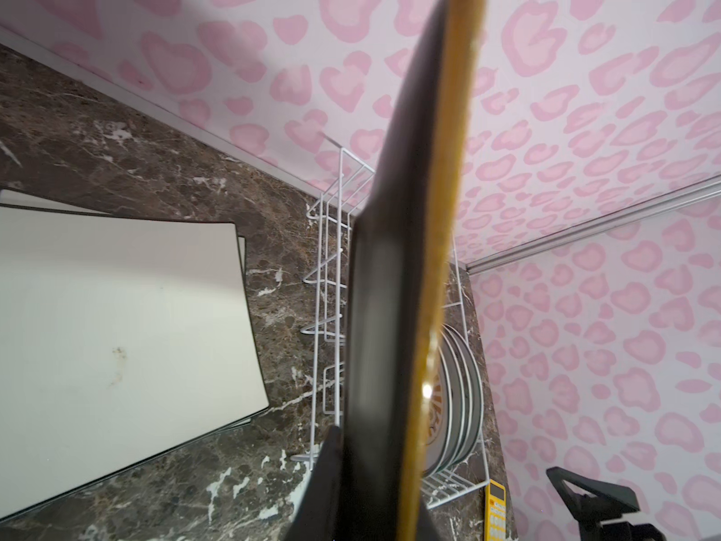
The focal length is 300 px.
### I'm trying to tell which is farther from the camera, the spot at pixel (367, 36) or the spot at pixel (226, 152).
the spot at pixel (226, 152)

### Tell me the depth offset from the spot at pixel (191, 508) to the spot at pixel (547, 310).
22.1 inches

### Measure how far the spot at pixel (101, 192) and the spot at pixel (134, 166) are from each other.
1.9 inches

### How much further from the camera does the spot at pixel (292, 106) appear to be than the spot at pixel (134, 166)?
3.0 inches

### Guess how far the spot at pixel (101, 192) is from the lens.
12.6 inches

